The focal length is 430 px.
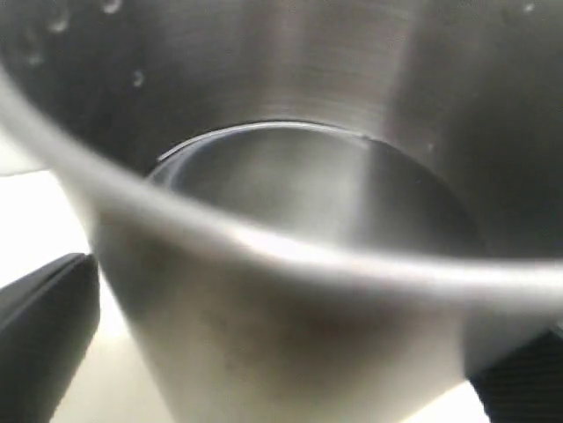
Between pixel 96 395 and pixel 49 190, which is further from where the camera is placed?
pixel 49 190

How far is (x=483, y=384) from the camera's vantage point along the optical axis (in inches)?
4.09

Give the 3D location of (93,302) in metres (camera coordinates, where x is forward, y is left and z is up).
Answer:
(0.117, 0.050, -0.030)

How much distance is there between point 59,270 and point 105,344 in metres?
0.075

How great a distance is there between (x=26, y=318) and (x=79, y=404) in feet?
0.255

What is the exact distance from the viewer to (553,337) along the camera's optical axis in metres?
0.080

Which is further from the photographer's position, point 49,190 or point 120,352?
point 49,190

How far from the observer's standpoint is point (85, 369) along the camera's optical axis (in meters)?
0.156

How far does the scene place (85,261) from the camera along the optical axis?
11.1 centimetres

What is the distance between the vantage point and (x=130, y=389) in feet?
0.503

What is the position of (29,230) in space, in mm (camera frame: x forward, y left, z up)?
(195, 112, -17)

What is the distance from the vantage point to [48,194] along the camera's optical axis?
8.32 inches

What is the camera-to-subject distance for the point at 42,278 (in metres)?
0.096

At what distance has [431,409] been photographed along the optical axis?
6.32 inches

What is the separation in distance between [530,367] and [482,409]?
3.62 inches

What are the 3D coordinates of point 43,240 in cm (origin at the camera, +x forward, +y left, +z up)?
(19.3, 10.4, -2.1)

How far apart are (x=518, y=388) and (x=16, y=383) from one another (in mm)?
101

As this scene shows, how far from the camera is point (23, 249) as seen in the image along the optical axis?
18.8 centimetres

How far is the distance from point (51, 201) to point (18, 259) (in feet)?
0.111
